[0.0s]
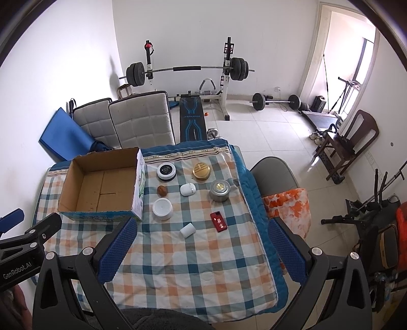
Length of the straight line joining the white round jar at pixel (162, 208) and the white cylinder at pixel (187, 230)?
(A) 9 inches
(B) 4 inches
(B)
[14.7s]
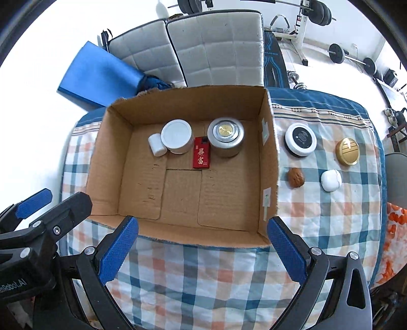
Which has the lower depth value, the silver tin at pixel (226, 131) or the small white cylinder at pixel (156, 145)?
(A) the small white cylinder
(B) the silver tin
(B)
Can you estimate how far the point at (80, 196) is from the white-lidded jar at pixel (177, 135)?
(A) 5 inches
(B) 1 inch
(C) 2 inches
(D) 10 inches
(D)
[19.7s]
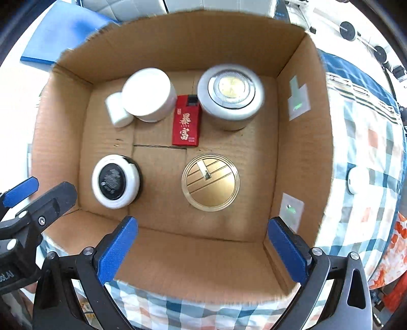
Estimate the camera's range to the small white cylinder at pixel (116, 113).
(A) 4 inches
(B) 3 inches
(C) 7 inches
(C)
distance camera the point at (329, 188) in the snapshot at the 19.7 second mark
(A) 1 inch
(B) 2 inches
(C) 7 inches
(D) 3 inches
(D)
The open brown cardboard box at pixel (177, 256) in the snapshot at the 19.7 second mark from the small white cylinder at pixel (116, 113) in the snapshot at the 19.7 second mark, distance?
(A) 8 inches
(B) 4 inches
(A)
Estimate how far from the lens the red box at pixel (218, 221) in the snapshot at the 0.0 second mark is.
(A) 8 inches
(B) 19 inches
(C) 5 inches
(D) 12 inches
(B)
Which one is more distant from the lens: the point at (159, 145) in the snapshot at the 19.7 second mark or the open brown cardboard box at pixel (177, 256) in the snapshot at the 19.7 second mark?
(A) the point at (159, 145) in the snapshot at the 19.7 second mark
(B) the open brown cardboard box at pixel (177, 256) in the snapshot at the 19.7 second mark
(A)
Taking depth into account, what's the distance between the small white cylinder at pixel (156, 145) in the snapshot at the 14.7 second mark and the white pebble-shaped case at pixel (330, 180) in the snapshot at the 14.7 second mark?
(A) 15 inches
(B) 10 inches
(A)
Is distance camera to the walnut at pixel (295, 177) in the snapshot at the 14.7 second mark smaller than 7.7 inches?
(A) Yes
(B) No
(B)
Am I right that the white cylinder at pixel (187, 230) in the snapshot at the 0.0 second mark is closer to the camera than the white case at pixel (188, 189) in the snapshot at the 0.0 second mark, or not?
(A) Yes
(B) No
(A)
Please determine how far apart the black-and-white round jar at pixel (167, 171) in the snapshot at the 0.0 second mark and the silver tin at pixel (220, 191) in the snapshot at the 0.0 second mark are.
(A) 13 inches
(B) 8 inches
(B)
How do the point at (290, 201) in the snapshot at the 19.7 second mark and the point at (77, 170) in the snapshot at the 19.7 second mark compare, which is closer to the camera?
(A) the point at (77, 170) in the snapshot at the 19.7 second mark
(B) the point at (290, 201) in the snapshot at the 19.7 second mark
(B)
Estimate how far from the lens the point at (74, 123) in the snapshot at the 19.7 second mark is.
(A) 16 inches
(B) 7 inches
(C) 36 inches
(B)
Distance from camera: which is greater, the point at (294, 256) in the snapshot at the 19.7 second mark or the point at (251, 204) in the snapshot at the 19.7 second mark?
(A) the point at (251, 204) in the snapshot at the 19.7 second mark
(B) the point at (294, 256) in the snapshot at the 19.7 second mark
(A)
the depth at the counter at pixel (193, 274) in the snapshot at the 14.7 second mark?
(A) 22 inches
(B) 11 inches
(B)
